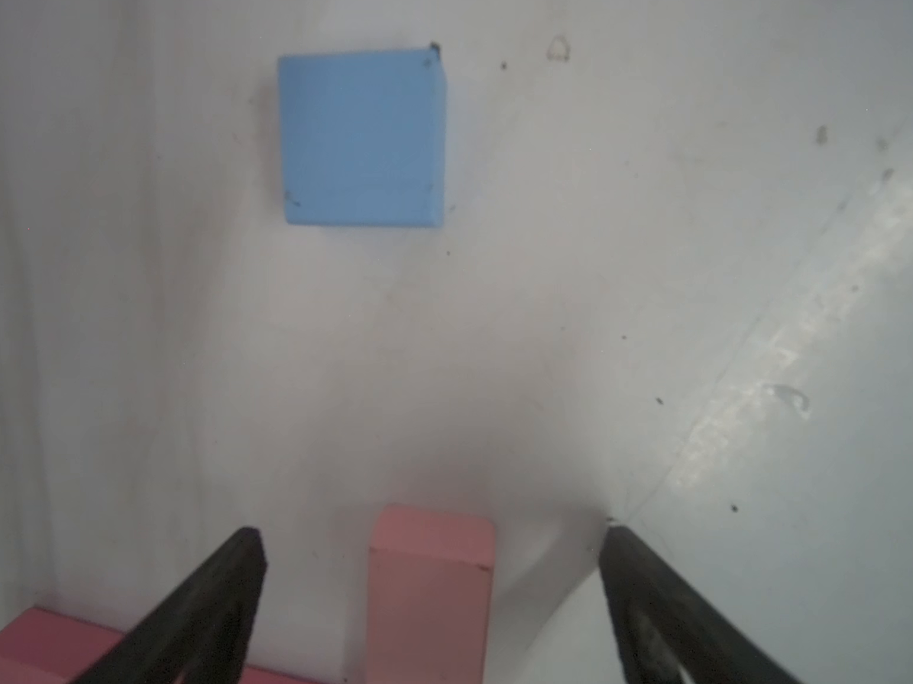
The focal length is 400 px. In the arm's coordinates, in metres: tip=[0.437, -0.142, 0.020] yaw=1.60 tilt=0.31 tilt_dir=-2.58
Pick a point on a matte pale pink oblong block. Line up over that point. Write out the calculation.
Matte pale pink oblong block: at (427, 595)
Going straight down, the gripper lands at: (434, 552)
Error right in the picture ≈ 0.000 m
Error up in the picture ≈ -0.007 m
Picture right, in the arm's axes = (cos(yaw), sin(yaw)) = (cos(1.60), sin(1.60)) = (-0.029, 1.000)
Picture up, in the arm's axes = (-sin(yaw), cos(yaw)) = (-1.000, -0.029)
Move = error right · picture right + error up · picture up = 0.000 · (-0.029, 1.000) + (-0.007) · (-1.000, -0.029) = (0.007, 0.000) m
Goal = tip + move = (0.437, -0.142) + (0.007, 0.000) = (0.444, -0.142) m
Length of the move = √(0.007² + 0.000²) = 0.007 m
Lined up before moving (within 0.02 m)? 0.007 < 0.02, so yes
